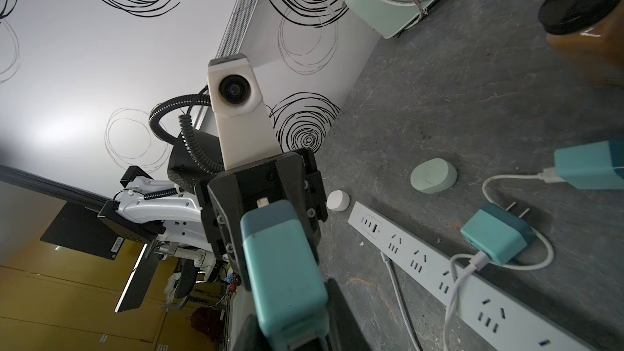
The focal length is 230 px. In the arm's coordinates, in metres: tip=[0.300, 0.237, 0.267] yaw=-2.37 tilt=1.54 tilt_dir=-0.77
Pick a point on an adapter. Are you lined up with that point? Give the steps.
Adapter: pixel (280, 261)
Where the gripper would land, going straight down: (296, 276)
Error right in the picture: about 0.002 m
Error up in the picture: about -0.004 m
Picture right, in the arm's axes = (cos(yaw), sin(yaw)) = (cos(-2.37), sin(-2.37)) = (-0.717, -0.697)
Picture up, in the arm's axes = (-sin(yaw), cos(yaw)) = (0.697, -0.717)
Move = error right * picture right + error up * picture up = 0.002 * (-0.717, -0.697) + (-0.004) * (0.697, -0.717) = (-0.004, 0.001) m
Target = tip + move = (0.300, 0.237) + (-0.004, 0.001) = (0.296, 0.238) m
Distance to move = sqrt((-0.004)^2 + 0.001^2) = 0.004 m
Lined up (within 0.02 m)? 0.004 < 0.02, so yes
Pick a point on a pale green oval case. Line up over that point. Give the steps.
Pale green oval case: pixel (433, 176)
Where the gripper would land, going straight down: (296, 276)
Error right in the picture: about 0.096 m
Error up in the picture: about 0.235 m
Picture right, in the arm's axes = (cos(yaw), sin(yaw)) = (cos(-2.37), sin(-2.37)) = (-0.717, -0.697)
Picture up, in the arm's axes = (-sin(yaw), cos(yaw)) = (0.697, -0.717)
Move = error right * picture right + error up * picture up = 0.096 * (-0.717, -0.697) + 0.235 * (0.697, -0.717) = (0.095, -0.235) m
Target = tip + move = (0.300, 0.237) + (0.095, -0.235) = (0.395, 0.002) m
Distance to move = sqrt(0.095^2 + (-0.235)^2) = 0.253 m
Lined up before the move (within 0.02 m)? 0.253 >= 0.02, so no
